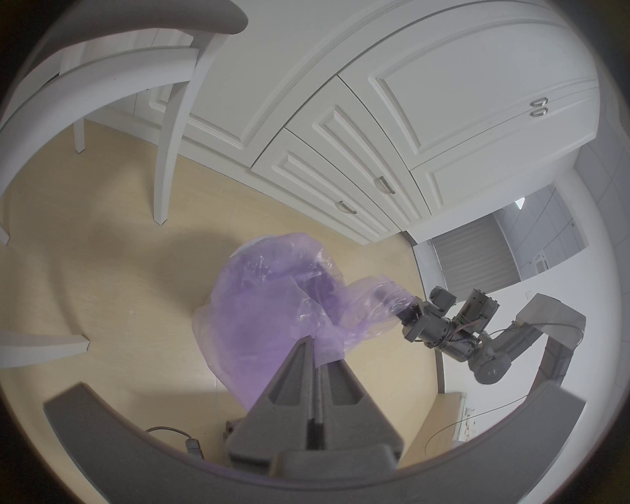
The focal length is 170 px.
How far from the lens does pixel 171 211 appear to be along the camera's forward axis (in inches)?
13.97

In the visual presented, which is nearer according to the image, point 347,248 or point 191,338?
point 191,338

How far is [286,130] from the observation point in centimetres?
38.8

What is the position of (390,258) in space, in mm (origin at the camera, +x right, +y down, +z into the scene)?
(661, 50, 1408)

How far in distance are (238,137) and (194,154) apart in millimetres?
165

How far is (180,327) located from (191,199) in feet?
1.114

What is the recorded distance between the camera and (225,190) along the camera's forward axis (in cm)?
49.9

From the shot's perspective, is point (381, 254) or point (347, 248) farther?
point (381, 254)

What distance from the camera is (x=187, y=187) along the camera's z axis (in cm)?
40.5

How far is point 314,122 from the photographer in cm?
37.2

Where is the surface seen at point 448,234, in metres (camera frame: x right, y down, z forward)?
(4.929, -0.671, 5.261)

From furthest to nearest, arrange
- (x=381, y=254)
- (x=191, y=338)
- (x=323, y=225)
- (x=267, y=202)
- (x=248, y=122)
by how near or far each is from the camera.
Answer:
1. (x=381, y=254)
2. (x=323, y=225)
3. (x=267, y=202)
4. (x=248, y=122)
5. (x=191, y=338)

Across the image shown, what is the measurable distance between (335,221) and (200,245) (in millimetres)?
584

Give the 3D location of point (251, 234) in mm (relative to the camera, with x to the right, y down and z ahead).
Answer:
(-202, -58, 519)

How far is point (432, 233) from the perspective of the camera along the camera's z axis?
2.070 meters

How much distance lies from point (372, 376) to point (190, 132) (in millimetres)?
1165

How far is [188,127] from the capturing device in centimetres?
32.5

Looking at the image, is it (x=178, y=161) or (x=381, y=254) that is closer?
(x=178, y=161)

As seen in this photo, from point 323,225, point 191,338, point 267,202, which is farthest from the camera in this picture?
point 323,225

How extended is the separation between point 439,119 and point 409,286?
61.09 inches

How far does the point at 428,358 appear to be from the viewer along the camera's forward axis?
53.55 inches

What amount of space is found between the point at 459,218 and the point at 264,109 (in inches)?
94.83

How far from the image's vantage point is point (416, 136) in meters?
0.397
